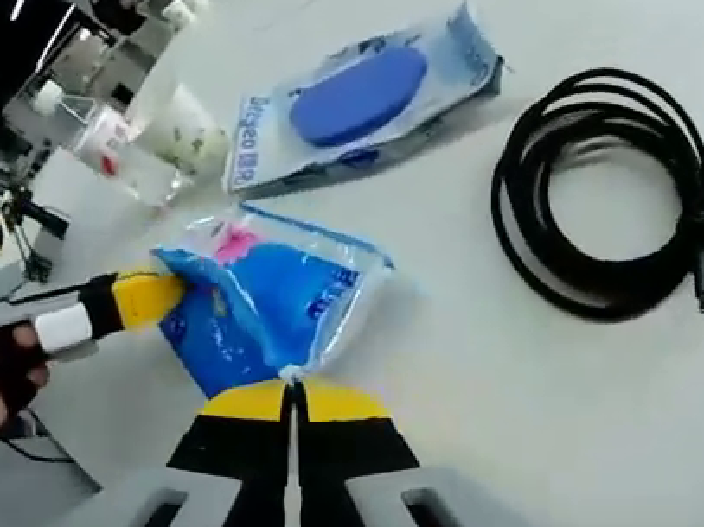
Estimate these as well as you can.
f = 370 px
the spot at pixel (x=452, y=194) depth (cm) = 18.0
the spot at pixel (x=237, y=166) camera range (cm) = 26.1
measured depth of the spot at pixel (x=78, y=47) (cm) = 326.8
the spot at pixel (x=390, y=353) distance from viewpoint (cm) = 16.3
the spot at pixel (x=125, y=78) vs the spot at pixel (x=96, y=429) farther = spot at pixel (x=125, y=78)
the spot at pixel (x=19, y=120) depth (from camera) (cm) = 328.7
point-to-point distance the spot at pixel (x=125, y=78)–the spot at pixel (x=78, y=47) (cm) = 104.4
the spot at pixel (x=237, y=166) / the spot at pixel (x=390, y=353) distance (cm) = 18.3
